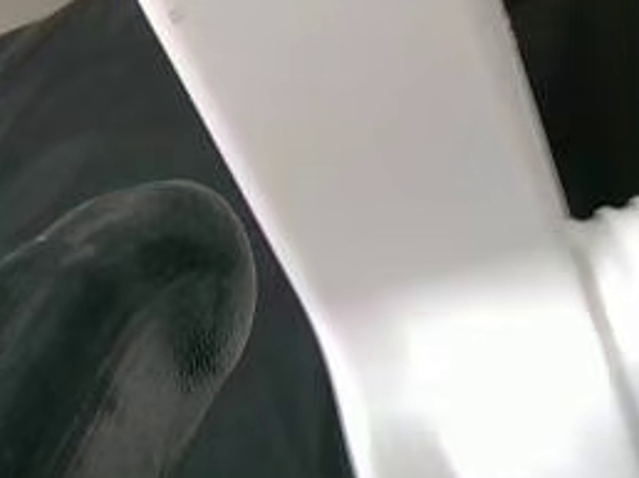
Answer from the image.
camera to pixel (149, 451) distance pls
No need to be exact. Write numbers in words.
eight centimetres

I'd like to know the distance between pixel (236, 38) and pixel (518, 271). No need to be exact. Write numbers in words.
four centimetres

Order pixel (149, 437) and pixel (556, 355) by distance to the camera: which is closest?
pixel (149, 437)

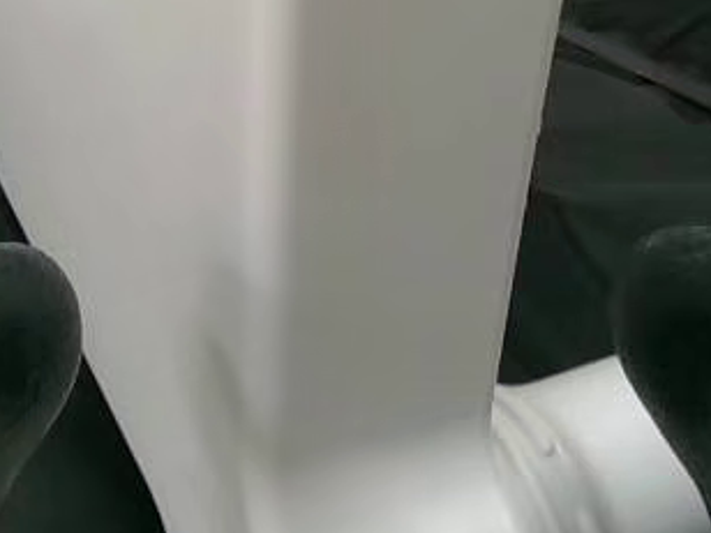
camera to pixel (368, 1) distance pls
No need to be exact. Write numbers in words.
ten centimetres

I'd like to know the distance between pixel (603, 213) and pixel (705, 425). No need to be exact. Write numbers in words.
twenty-one centimetres

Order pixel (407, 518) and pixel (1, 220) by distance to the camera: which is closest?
pixel (407, 518)

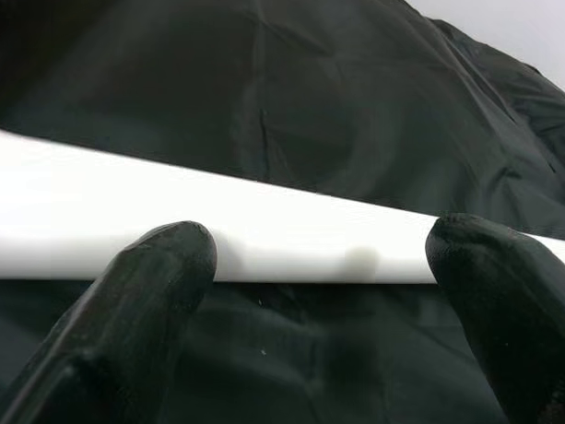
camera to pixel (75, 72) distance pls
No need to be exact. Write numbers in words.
fifteen centimetres

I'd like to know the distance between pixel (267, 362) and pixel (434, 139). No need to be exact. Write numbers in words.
nineteen centimetres

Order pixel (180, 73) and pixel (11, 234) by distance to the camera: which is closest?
pixel (11, 234)

